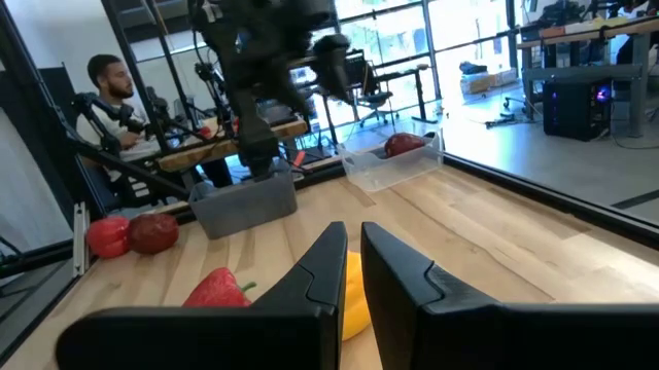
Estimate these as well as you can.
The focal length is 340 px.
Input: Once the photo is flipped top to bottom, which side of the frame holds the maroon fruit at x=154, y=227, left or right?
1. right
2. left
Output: 2
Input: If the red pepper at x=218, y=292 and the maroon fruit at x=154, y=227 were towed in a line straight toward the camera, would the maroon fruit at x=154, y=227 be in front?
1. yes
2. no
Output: 2
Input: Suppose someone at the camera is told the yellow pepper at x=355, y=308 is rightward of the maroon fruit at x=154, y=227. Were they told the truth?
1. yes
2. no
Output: 1
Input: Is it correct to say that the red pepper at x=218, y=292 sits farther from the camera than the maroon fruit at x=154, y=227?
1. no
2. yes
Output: 1
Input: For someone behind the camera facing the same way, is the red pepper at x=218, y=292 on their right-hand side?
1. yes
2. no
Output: 2
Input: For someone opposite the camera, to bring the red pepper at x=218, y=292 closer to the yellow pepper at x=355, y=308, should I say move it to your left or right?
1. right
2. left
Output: 2
